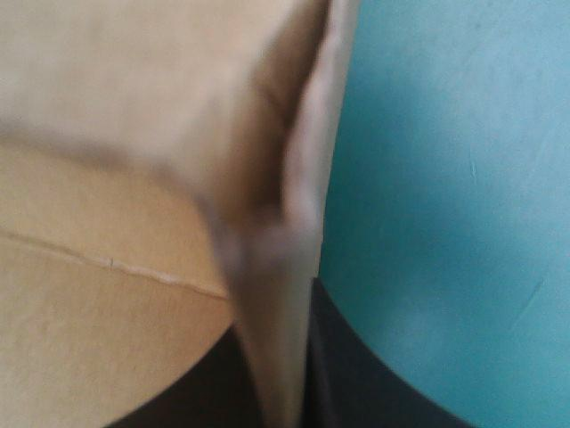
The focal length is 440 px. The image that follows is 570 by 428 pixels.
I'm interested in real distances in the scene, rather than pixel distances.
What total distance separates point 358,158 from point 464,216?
0.052m

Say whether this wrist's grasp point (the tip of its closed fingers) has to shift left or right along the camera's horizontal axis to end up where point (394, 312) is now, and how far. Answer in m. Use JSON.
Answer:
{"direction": "right", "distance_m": 0.049}

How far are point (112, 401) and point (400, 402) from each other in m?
0.180

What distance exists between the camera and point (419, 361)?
7.76 inches

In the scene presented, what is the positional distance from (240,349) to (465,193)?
0.450 ft

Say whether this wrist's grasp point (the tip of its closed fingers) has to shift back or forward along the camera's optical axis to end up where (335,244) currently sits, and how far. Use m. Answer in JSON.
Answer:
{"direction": "forward", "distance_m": 0.086}

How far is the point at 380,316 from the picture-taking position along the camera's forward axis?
20.2 centimetres

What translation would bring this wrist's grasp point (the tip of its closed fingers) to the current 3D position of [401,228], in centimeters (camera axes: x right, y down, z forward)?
(5.1, -1.6, 7.5)

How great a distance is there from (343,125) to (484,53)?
6.4 centimetres

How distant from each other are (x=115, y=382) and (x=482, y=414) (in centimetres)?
16.3

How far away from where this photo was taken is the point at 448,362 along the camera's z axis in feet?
0.633

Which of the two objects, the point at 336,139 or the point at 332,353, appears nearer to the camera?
the point at 332,353

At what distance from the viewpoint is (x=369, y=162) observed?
0.659 ft

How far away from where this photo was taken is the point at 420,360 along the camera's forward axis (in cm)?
19.7

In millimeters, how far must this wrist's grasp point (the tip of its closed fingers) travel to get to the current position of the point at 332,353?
42

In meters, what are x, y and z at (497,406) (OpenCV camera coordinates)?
(0.090, 0.089, 0.187)

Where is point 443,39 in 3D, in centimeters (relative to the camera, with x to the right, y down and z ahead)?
(6.7, -6.5, 18.7)

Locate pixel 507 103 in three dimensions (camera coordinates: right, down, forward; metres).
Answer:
(0.090, -0.036, 0.179)

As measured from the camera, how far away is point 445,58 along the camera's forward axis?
187 millimetres

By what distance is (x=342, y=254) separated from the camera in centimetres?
20.8

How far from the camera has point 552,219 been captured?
0.175 meters

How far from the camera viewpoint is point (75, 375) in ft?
0.680

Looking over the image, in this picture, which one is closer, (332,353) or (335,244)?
(332,353)

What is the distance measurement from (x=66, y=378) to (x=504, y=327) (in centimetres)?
19.7
